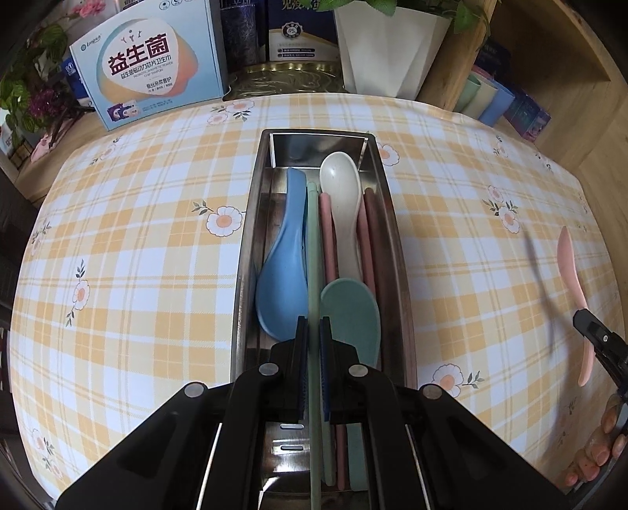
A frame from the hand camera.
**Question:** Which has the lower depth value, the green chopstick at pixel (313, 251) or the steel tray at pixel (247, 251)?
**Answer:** steel tray

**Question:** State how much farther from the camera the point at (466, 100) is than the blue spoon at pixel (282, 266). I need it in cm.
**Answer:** 12.4

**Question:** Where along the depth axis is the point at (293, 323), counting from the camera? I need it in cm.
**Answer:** 13.9

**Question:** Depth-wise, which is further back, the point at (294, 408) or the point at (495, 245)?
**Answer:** point at (495, 245)

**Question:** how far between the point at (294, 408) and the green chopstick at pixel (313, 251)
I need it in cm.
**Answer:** 10.4

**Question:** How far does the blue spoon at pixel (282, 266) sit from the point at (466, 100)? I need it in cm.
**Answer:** 41.7

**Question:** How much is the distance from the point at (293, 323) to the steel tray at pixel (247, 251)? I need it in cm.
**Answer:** 5.0

